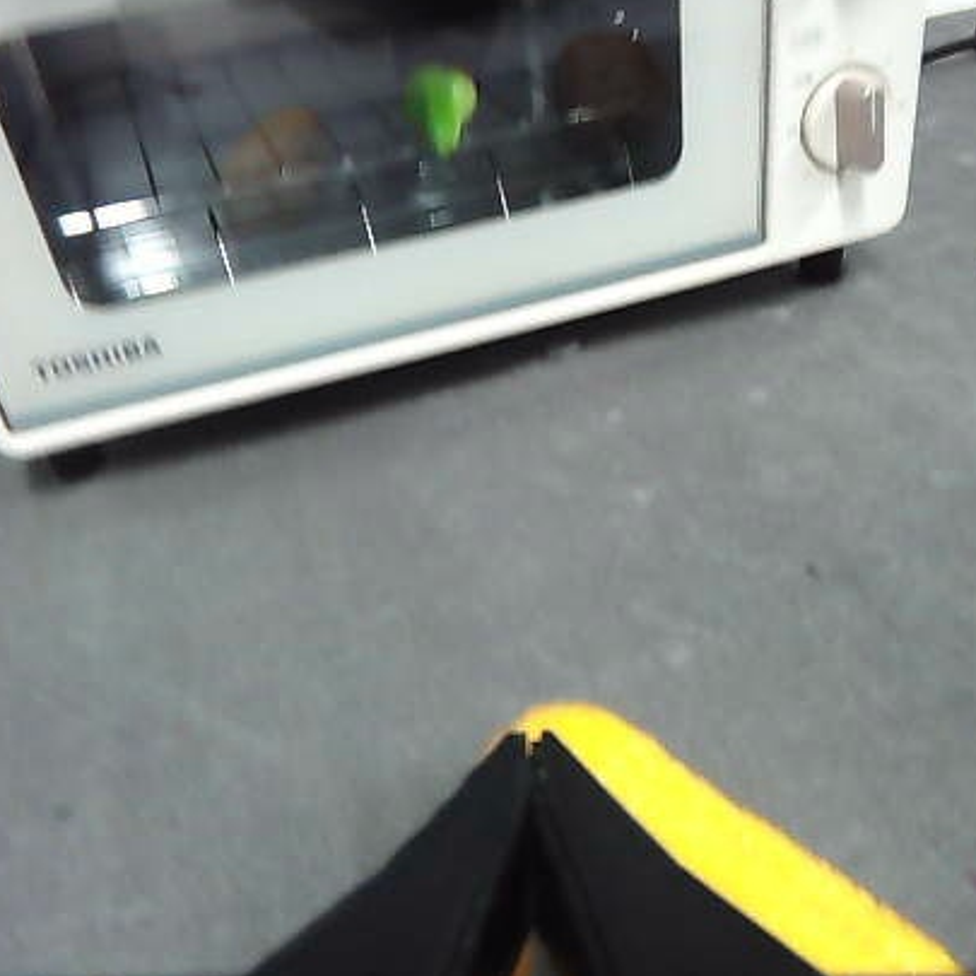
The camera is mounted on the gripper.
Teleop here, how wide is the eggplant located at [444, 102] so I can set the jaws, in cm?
2.5 cm
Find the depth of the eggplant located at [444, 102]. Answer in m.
0.377 m
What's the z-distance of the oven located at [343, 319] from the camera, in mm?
397 mm
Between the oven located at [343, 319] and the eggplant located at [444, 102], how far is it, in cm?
8.2 cm
